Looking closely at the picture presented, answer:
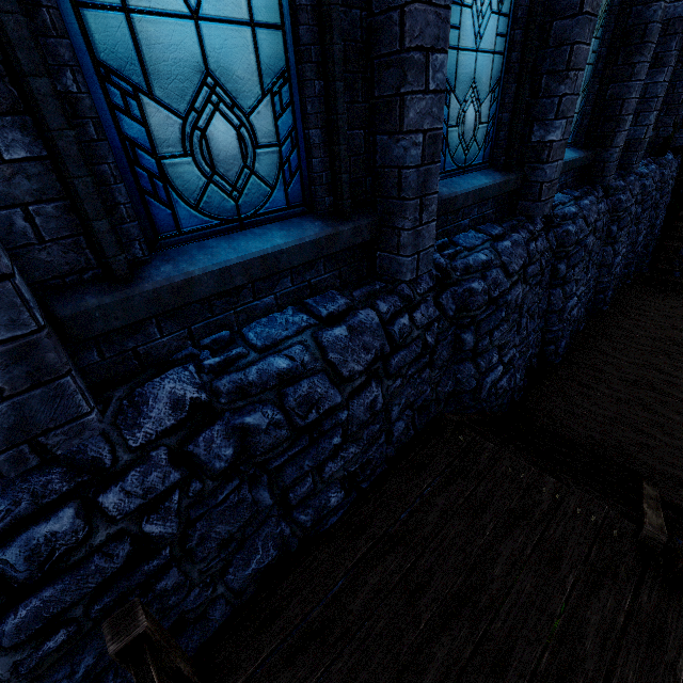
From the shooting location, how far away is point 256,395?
2.45 meters

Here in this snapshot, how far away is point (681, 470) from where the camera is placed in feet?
15.0

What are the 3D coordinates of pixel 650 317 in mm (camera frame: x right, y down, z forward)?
(7089, -551, 7836)

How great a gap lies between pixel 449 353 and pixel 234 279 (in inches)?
109

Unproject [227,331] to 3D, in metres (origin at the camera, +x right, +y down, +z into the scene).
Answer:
(-0.87, -0.08, 2.60)

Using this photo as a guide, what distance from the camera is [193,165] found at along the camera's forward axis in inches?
83.9

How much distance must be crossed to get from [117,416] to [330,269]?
197 centimetres

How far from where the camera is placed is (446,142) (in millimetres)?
3697

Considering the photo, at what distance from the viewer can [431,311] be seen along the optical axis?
3.63 m

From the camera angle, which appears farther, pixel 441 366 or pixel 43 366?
pixel 441 366

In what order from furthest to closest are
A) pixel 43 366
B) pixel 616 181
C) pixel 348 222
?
pixel 616 181, pixel 348 222, pixel 43 366

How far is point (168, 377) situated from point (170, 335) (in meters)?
0.29

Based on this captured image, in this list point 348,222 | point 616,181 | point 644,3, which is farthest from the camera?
point 616,181

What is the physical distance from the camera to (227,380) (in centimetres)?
236

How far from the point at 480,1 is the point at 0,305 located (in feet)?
15.0

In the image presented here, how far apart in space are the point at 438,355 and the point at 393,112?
7.92ft

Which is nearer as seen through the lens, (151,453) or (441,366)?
(151,453)

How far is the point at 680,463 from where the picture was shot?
4.64m

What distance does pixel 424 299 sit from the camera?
3643 millimetres

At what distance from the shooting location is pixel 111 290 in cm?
190

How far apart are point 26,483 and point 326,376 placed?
184 cm

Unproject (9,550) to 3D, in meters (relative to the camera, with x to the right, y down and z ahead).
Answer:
(-1.55, 0.98, 1.60)

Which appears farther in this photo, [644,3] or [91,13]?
[644,3]
